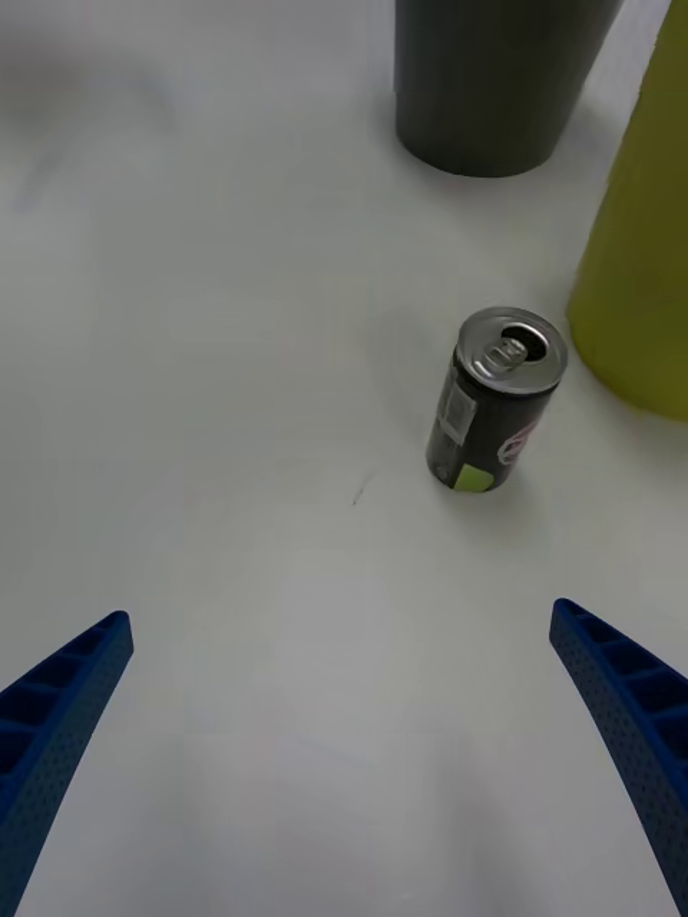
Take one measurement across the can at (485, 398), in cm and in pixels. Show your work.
Real span: about 4.8 cm
Edges: (444, 386), (541, 415)
Apparent span = sqrt((541 - 444)^2 + (415 - 386)^2) = 101 px
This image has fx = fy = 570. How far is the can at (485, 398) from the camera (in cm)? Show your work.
Distance = focal length * real span / apparent span = 570 * 4.8 / 101 = 27.1 cm
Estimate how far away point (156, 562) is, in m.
0.298
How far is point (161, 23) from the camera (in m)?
0.619
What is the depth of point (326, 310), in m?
0.406
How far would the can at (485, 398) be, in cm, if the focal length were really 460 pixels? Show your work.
Distance = focal length * real span / apparent span = 460 * 4.8 / 101 = 21.9 cm
